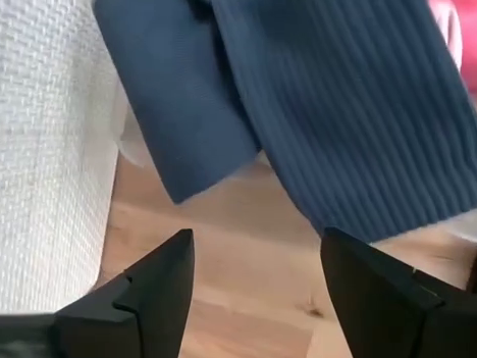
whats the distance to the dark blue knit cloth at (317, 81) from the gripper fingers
Approx. 58 millimetres.

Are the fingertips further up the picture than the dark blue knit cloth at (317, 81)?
No.

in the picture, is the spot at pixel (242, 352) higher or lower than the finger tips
Lower.

